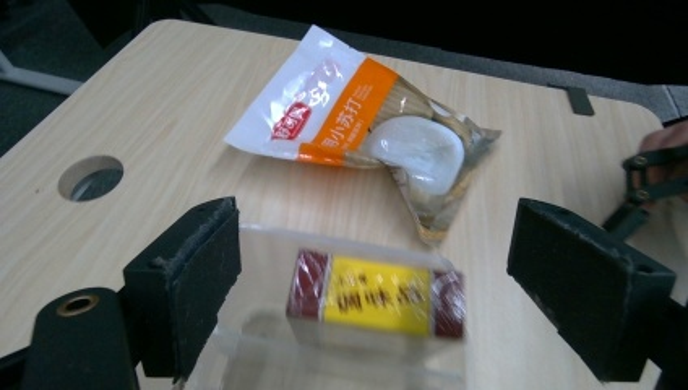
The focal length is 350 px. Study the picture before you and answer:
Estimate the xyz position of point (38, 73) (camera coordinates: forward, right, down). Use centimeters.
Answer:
(134.5, -117.7, -46.7)

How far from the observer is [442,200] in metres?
0.277

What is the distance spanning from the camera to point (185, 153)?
0.315 meters

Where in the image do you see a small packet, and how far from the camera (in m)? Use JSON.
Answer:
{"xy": [375, 304], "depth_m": 0.118}

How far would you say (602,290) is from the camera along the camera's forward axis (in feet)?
0.225

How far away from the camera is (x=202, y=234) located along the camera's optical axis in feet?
0.250

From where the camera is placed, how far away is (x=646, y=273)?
0.062 metres

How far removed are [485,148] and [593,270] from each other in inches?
10.99

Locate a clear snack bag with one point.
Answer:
(365, 130)

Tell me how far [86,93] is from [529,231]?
423 mm

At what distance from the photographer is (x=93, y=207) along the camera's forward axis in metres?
0.277

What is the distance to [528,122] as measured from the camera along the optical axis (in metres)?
0.364

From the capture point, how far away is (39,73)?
1.345m

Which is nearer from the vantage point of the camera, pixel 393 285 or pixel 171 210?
pixel 393 285

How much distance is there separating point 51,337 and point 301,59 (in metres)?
0.317

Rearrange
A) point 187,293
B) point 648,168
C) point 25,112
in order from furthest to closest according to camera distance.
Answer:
1. point 25,112
2. point 648,168
3. point 187,293

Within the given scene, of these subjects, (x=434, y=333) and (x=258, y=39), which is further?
(x=258, y=39)

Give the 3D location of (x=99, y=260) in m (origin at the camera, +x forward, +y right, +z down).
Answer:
(0.252, -0.176, 0.047)

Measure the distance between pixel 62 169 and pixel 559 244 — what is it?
362 mm
